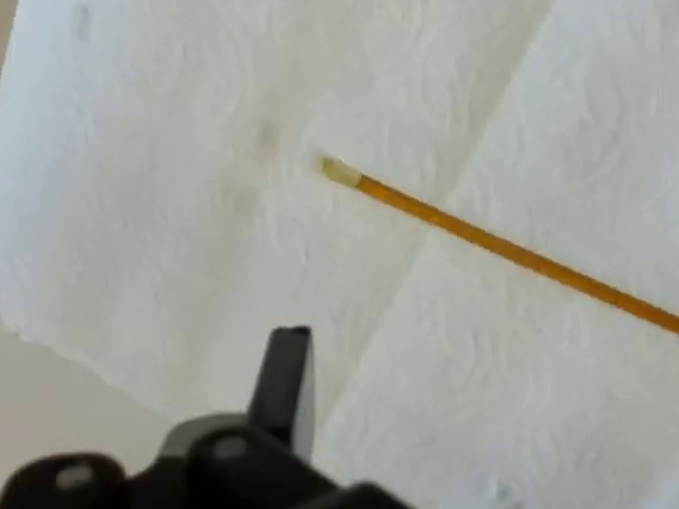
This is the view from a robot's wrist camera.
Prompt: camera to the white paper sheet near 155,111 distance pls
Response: 345 millimeters

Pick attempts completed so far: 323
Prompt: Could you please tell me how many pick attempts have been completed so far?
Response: 323 pick attempts.

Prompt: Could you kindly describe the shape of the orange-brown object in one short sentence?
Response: It is a long, thin, straight stick shape.

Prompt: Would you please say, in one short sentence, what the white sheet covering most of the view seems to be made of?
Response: It seems to be made of soft, embossed paper, like a paper towel.

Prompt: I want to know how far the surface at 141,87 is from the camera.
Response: 345 millimeters

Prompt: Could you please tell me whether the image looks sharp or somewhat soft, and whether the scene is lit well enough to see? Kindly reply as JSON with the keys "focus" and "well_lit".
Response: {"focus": "somewhat soft", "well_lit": true}

